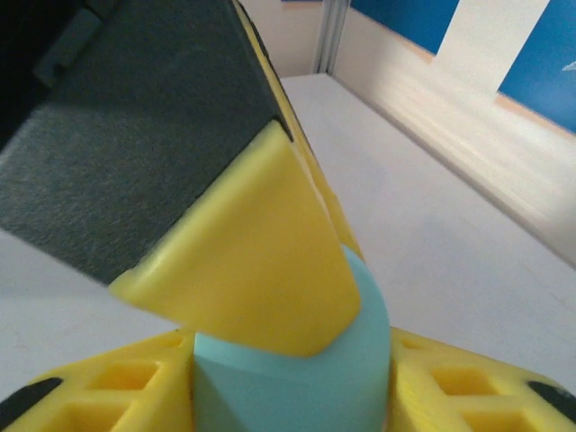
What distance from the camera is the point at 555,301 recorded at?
16.26 inches

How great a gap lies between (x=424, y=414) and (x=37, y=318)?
1.199 feet

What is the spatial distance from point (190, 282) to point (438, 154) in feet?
2.145

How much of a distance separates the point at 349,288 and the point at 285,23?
2.531 ft

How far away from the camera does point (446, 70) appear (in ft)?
1.875

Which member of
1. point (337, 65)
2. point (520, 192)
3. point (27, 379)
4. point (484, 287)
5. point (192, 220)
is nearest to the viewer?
point (192, 220)

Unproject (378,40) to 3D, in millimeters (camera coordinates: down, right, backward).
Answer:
(-339, 181, -681)

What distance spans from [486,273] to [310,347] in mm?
438

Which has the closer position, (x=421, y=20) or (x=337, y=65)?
(x=421, y=20)

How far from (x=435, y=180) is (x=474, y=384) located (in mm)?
531

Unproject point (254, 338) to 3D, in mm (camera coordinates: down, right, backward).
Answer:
(21, -5, -60)

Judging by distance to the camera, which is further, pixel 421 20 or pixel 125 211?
pixel 421 20

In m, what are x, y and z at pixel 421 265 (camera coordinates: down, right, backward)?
(0.061, 0.165, -0.425)

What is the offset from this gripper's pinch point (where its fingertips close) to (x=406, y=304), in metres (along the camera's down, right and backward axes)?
(0.064, 0.130, -0.288)

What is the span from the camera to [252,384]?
6.9 centimetres

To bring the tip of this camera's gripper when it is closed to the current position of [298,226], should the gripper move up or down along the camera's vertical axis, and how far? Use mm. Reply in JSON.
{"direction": "up", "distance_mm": 32}

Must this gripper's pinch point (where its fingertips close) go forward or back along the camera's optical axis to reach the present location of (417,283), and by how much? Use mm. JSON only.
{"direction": "forward", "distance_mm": 311}

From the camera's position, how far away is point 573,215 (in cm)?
46.3

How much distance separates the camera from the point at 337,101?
27.56 inches

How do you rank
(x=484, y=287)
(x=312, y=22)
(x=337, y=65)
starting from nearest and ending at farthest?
(x=484, y=287) < (x=312, y=22) < (x=337, y=65)

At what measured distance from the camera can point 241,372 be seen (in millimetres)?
69

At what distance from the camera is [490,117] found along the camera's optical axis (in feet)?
1.733

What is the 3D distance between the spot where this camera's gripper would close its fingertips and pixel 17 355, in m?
0.315

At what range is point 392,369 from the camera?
0.259 ft

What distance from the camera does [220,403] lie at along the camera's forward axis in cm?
7.1

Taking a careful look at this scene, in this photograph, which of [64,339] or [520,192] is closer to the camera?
[64,339]
